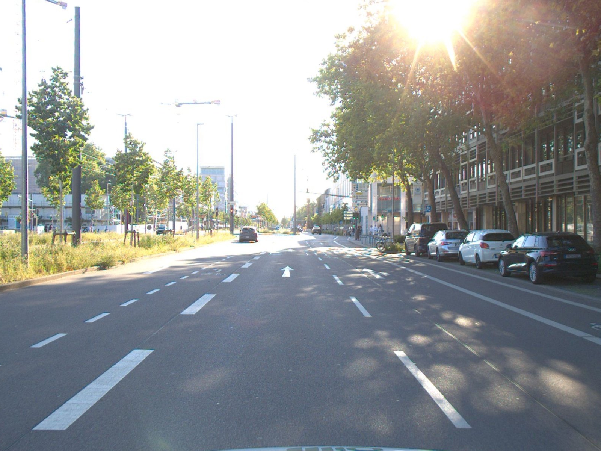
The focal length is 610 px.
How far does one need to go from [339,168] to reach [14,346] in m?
44.9

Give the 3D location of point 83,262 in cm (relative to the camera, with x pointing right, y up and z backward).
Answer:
(-653, -106, -1832)

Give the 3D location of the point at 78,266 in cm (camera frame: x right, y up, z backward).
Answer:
(-663, -118, -1816)

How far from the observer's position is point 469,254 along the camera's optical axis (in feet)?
82.0

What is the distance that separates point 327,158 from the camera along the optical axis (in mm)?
52066

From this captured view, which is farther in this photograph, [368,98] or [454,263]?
[368,98]

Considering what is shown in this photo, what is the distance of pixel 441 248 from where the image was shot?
29160mm

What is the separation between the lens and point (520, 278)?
19.0 metres

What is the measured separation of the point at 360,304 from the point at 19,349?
6.61 meters

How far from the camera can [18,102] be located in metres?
19.4

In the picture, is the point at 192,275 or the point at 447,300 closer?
the point at 447,300

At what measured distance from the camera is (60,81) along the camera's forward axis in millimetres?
19783

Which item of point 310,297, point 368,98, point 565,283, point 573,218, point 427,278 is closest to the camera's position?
point 310,297

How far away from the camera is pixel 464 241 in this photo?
25.8 m

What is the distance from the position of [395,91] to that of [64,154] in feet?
64.0

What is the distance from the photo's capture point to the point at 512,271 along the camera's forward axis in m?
21.2

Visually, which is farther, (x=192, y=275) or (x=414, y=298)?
(x=192, y=275)

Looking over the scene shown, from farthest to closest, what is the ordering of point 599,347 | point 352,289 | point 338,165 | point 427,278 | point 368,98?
point 338,165 → point 368,98 → point 427,278 → point 352,289 → point 599,347

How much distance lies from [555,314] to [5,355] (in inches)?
359

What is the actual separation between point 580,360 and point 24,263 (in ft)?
44.1

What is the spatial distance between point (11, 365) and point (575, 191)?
33.1m

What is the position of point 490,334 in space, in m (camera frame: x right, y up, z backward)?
(2.77, -1.52, -8.85)

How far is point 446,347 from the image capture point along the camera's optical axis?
7.72 metres
